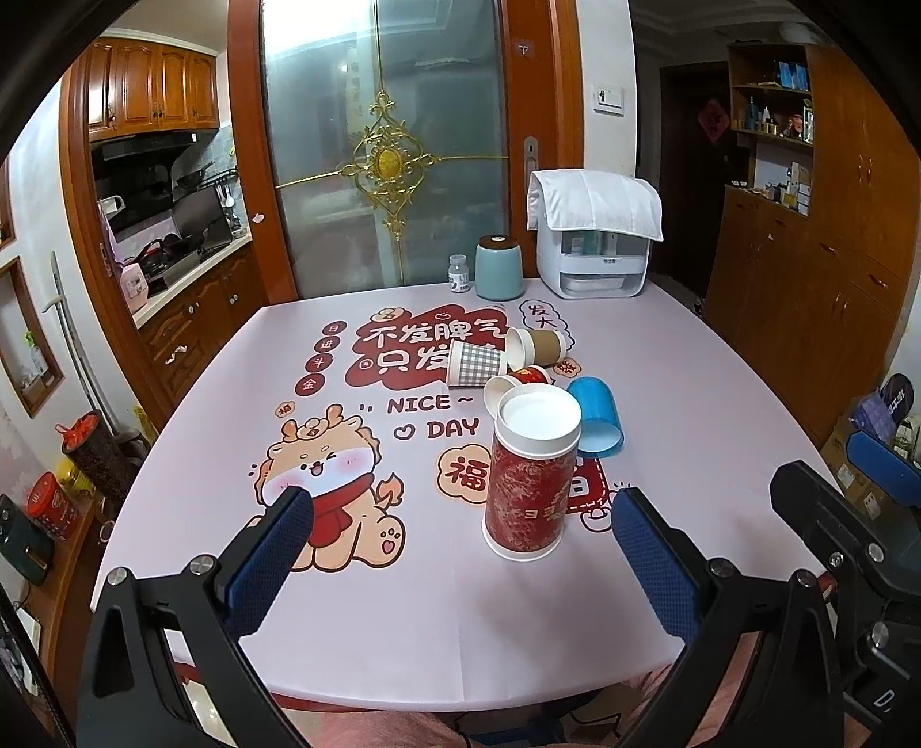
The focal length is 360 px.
Question: Not the length, the width: how wide is the tall red cup at 535,440?
Answer: Approx. 2.5 inches.

Question: closer one? the white appliance at 596,221 / the blue cup at 602,435
Answer: The blue cup.

Question: Please report the distance between the lens and the tall red cup at 535,440.
Answer: Approx. 9.3 inches.

Question: Estimate the distance that separates the blue cup at 602,435 and the tall red cup at 535,440.
Answer: Approx. 8.6 inches.

